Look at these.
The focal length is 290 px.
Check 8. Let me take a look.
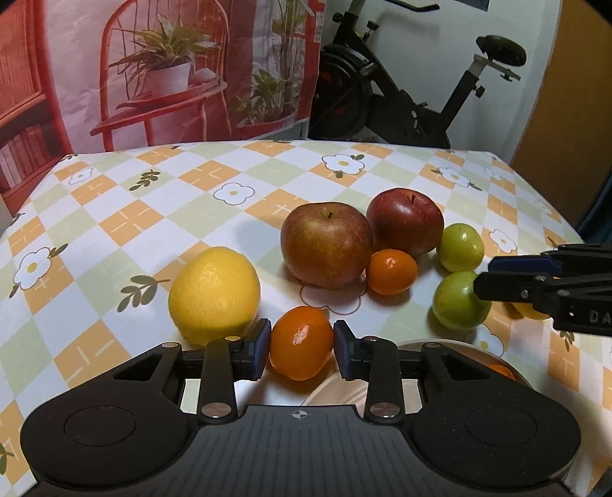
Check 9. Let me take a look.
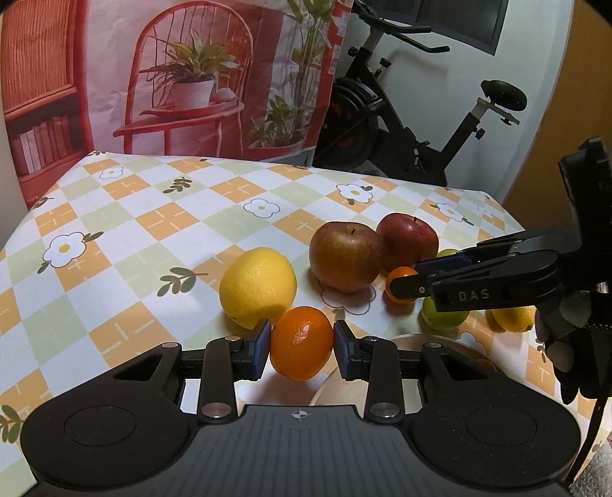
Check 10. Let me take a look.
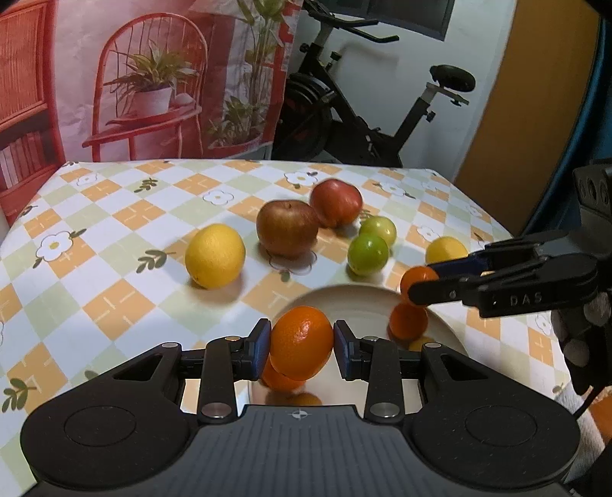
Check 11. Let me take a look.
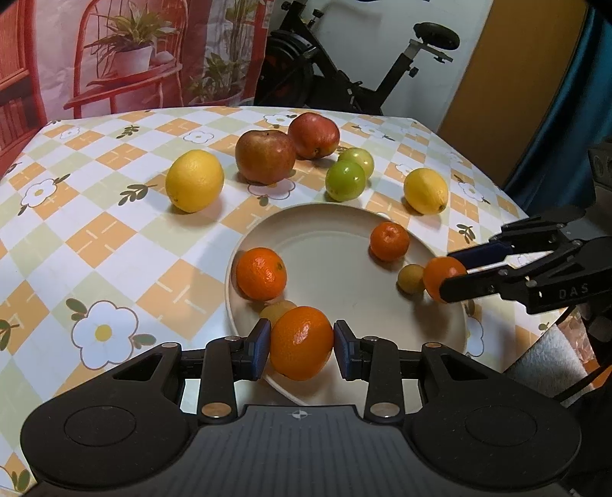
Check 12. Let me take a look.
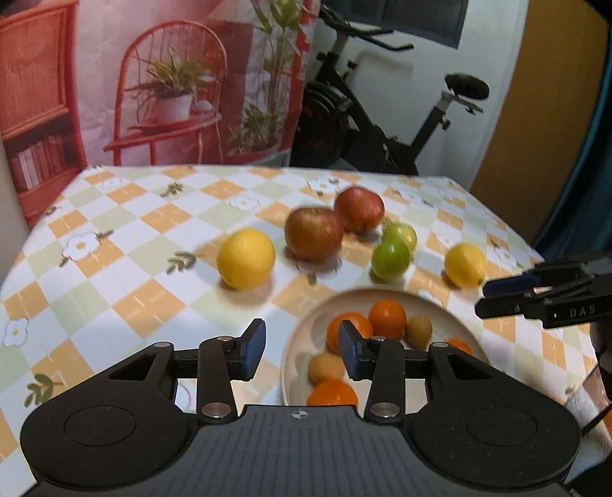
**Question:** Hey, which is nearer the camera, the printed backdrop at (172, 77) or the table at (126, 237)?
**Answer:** The table.

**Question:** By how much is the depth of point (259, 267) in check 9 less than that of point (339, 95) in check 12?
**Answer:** 103.5 cm.

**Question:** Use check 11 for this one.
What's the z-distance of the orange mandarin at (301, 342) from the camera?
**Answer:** 14.0 cm.

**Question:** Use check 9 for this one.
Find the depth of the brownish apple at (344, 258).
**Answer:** 22.9 cm.

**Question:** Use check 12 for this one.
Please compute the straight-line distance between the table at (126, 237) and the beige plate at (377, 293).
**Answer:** 30.0 cm.

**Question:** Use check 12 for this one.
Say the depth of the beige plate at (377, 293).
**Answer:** 27.4 cm.

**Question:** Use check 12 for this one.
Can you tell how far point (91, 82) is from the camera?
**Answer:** 46.3 cm.

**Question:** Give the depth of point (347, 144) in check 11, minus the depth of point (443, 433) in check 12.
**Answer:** 39.0 cm.

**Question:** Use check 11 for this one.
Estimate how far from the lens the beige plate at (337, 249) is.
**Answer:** 26.4 cm.

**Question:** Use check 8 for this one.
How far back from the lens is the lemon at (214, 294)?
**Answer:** 15.0 cm.

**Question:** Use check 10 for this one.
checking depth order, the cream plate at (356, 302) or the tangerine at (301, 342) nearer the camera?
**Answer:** The tangerine.

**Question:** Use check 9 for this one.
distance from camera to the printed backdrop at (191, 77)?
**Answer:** 64.5 cm.

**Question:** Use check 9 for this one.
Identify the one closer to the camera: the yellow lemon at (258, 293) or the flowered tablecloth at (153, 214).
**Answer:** The yellow lemon.

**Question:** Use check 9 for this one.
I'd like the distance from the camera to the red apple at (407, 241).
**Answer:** 25.9 cm.

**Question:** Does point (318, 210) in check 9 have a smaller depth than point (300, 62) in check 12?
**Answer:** Yep.

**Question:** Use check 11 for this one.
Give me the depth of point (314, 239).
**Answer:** 26.5 cm.

